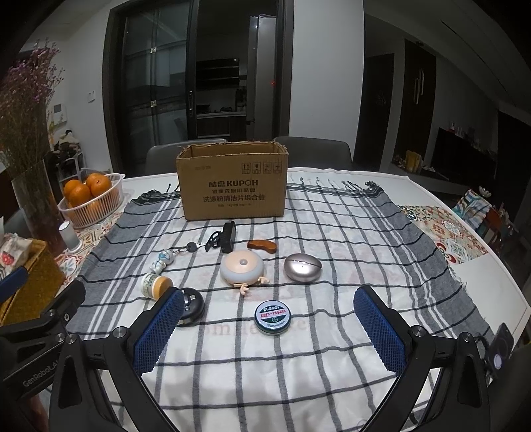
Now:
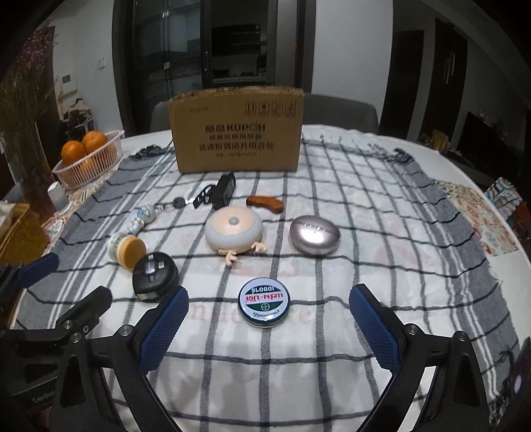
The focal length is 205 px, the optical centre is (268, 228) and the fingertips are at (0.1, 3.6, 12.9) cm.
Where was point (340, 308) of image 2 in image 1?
[325, 317]
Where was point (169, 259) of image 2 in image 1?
[197, 293]
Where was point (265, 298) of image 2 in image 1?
[273, 314]
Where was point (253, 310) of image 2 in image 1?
[266, 322]
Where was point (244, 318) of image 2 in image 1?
[260, 329]
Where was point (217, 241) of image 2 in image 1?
[232, 277]
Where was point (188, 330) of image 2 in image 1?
[217, 342]
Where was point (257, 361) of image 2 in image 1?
[273, 357]
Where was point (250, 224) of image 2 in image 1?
[255, 263]
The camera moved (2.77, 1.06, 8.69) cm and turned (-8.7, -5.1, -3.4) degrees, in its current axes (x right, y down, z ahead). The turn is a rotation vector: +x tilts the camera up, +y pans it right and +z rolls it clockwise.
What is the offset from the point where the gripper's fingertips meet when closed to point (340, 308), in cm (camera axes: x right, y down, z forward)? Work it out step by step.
Match in image 1: (325, 317)
Lens distortion: too large to triangulate
Depth ≈ 18.2 cm
Right of the camera ≈ 7.0 cm
Down from the camera ≈ 7.9 cm
Offset = (right, down, depth) - fingertips = (7.0, 7.9, 18.2) - (0.1, 3.6, 12.9) = (6.9, 4.3, 5.3) cm
Between the fingers? no
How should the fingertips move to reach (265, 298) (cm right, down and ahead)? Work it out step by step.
Match in image 1: (273, 314)
Lens distortion: small
Without the rotation = (273, 314) rotated by (8.7, 5.1, 3.4) degrees = (287, 280)
Disparity in x = 287 - 265 = 22 px
Pixels from centre = 287 - 268 = 19 px
Depth = (focal length × move right - pixels from centre × move ahead) / disparity = (205 × 2.77 - 19 × 8.69) / 22 = (567.85 - 165.11) / 22 = 402.74 / 22 = 18.3 cm
Right of the camera ≈ -0.3 cm
Down from the camera ≈ 6.4 cm
Offset = (right, down, depth) - fingertips = (-0.3, 6.4, 18.3) - (0.1, 3.6, 12.9) = (-0.4, 2.8, 5.4) cm
Between the fingers? no
